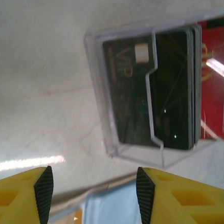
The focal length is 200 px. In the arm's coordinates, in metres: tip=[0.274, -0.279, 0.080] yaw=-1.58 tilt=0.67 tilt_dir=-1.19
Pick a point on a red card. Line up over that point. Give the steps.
Red card: pixel (216, 81)
Going straight down, the gripper lands at: (44, 137)
Error right in the image ≈ 0.106 m
Error up in the image ≈ 0.038 m
Image right, in the arm's axes = (cos(yaw), sin(yaw)) = (cos(-1.58), sin(-1.58)) = (-0.009, -1.000)
Image up, in the arm's axes = (-sin(yaw), cos(yaw)) = (1.000, -0.009)
Move = error right × image right + error up × image up = 0.106 × (-0.009, -1.000) + 0.038 × (1.000, -0.009) = (0.037, -0.106) m
Goal = tip + move = (0.274, -0.279) + (0.037, -0.106) = (0.311, -0.385) m
Distance to move = √(0.037² + (-0.106)²) = 0.112 m
Lined up already (within 0.02 m)? 0.112 ≥ 0.02, so no
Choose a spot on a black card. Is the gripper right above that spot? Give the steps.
Black card: pixel (129, 96)
Going straight down, the gripper lands at: (44, 137)
Error right in the image ≈ 0.054 m
Error up in the image ≈ 0.027 m
Image right, in the arm's axes = (cos(yaw), sin(yaw)) = (cos(-1.58), sin(-1.58)) = (-0.009, -1.000)
Image up, in the arm's axes = (-sin(yaw), cos(yaw)) = (1.000, -0.009)
Move = error right × image right + error up × image up = 0.054 × (-0.009, -1.000) + 0.027 × (1.000, -0.009) = (0.027, -0.054) m
Goal = tip + move = (0.274, -0.279) + (0.027, -0.054) = (0.301, -0.333) m
Distance to move = √(0.027² + (-0.054)²) = 0.060 m
Lined up (within 0.02 m)? 0.060 ≥ 0.02, so no
